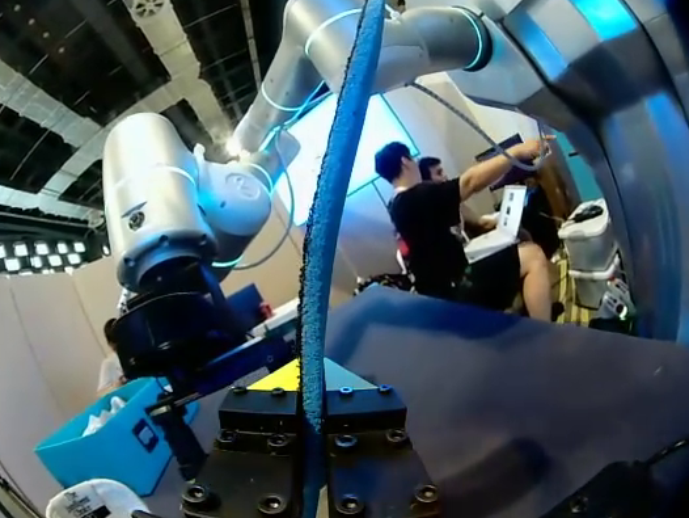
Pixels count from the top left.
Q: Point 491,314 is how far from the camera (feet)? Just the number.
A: 1.3
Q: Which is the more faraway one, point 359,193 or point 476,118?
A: point 476,118
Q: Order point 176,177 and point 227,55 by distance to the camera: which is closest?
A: point 176,177
